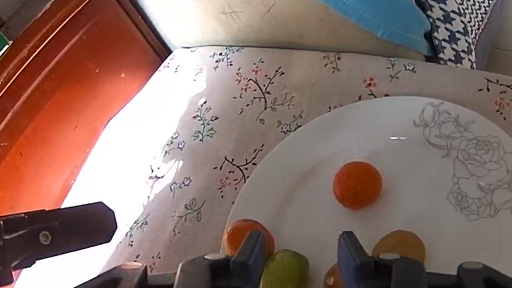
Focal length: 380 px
Q: Do you think the orange at (x=358, y=184) is too wide for the gripper fingers if they open to 1 centimeter?
A: yep
Q: Which horizontal direction must the orange at (x=358, y=184) itself travel to be centred in the picture?
A: left
Q: Given the orange at (x=358, y=184), is the white plate at (x=457, y=181) left or right of it in the image?
A: right
